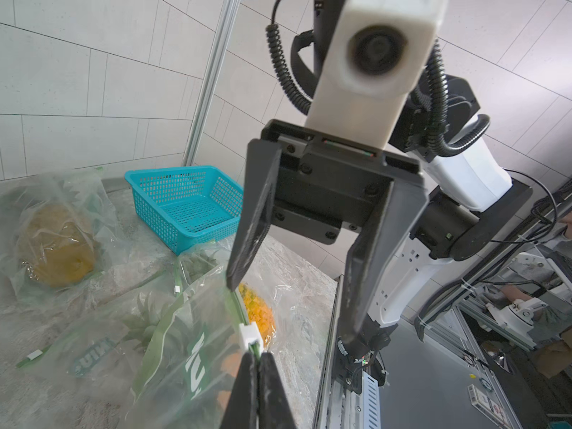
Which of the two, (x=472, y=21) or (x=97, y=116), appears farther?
(x=472, y=21)

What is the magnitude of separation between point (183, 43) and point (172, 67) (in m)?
0.07

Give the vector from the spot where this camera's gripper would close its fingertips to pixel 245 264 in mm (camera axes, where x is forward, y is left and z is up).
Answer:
(38, 13, 28)

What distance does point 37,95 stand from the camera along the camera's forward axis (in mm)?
401

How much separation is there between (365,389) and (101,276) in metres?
0.61

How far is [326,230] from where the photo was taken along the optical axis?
0.17 metres

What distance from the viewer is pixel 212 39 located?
0.73 m

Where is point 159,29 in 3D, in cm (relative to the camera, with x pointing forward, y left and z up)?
(56.1, 30.5, 41.3)

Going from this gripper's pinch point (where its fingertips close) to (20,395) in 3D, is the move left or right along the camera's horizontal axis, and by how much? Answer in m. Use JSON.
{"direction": "left", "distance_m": 0.328}

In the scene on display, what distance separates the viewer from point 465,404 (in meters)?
0.68

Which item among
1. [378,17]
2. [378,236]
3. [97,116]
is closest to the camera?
[378,17]

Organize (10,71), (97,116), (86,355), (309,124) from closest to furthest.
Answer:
1. (309,124)
2. (86,355)
3. (10,71)
4. (97,116)

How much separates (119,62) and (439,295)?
106.6cm

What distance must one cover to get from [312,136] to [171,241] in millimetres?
503

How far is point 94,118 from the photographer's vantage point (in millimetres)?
516

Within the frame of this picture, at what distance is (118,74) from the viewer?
51.9 centimetres

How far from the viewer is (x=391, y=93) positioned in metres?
0.11

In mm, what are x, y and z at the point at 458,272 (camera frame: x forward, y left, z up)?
(801, -530, -170)

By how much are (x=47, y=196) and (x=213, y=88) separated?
0.59 meters

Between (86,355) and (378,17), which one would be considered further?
(86,355)

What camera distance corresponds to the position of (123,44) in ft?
1.64

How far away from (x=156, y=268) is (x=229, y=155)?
1.620 feet

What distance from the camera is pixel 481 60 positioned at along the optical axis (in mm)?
637

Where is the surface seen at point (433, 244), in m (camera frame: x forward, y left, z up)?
(0.419, -0.238, -0.048)

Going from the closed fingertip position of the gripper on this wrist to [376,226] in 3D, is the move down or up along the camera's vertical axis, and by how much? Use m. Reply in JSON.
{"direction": "up", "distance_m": 0.048}

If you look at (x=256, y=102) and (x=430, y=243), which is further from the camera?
(x=256, y=102)

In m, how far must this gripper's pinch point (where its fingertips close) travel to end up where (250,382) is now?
0.02
